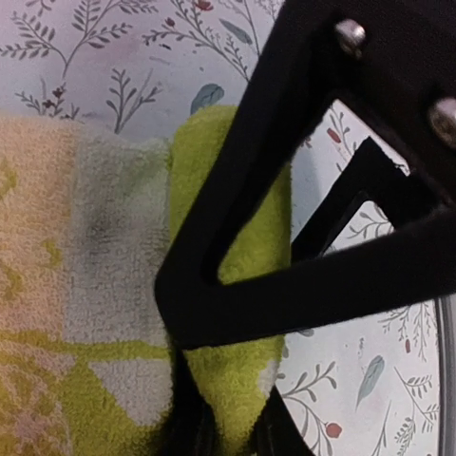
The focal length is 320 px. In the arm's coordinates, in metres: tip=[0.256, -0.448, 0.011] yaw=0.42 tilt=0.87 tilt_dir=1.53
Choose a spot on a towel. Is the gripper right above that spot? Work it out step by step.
Towel: pixel (53, 211)
Going straight down, the gripper lands at: (217, 380)
Gap right in the picture: about -0.058 m
Gap up in the picture: about 0.048 m
Picture right, in the arm's axes = (cos(yaw), sin(yaw)) = (cos(0.42), sin(0.42)) = (0.913, 0.408)
Picture up, in the arm's axes = (-sin(yaw), cos(yaw)) = (-0.408, 0.913)
Move = gap right * picture right + gap up * picture up = -0.058 * (0.913, 0.408) + 0.048 * (-0.408, 0.913) = (-0.073, 0.020) m
Target = tip + move = (0.256, -0.448) + (-0.073, 0.020) = (0.183, -0.428) m
Distance to move = sqrt((-0.073)^2 + 0.020^2) = 0.076 m
Lined up (within 0.02 m)? 0.076 >= 0.02, so no
